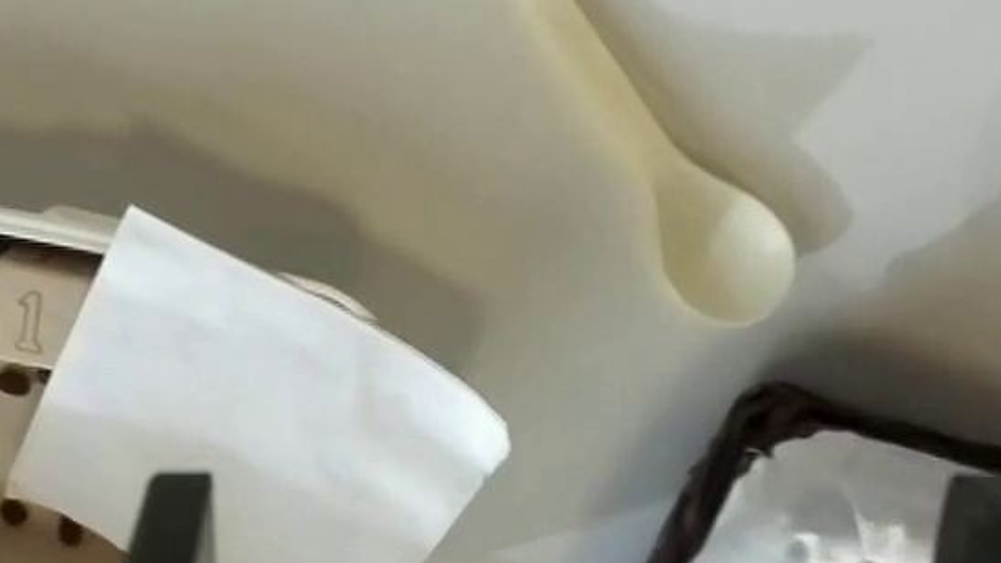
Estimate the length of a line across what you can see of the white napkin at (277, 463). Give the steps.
Actual span ≈ 12.5 cm
Opposite edges: (74, 329), (424, 561)
Span in the image = √((424 - 74)² + (561 - 329)²) = 420 px
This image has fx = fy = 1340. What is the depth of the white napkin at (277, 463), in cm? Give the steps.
Depth = focal length × actual span / span in the image = 1340 × 12.5 / 420 = 39.9 cm
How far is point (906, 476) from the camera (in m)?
0.36
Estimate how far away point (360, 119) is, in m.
0.39
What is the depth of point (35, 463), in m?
0.42
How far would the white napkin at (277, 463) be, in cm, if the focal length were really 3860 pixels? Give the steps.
Depth = focal length × actual span / span in the image = 3860 × 12.5 / 420 = 114.9 cm
